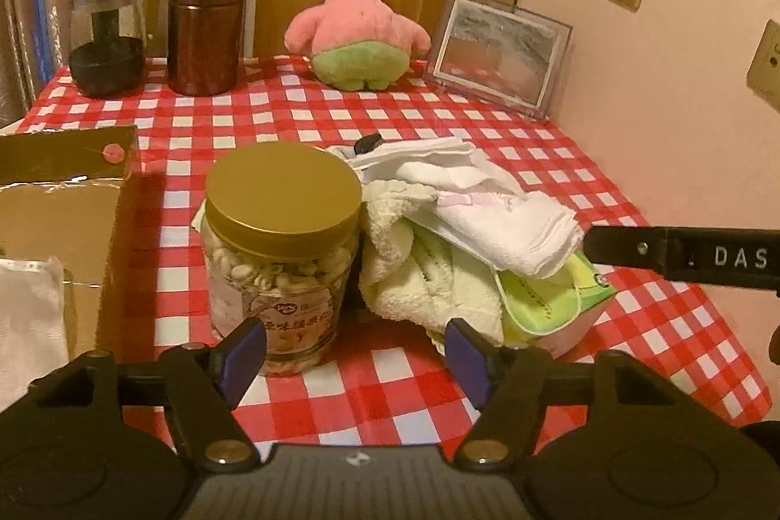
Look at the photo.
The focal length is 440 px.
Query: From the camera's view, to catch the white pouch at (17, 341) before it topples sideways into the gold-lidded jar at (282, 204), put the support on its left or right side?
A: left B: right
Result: B
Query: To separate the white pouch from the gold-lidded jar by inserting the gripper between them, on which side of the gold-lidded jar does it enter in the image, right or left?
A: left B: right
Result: A
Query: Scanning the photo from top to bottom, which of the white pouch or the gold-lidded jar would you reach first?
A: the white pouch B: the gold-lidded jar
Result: B
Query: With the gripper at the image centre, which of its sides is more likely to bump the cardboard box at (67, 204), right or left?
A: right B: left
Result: B
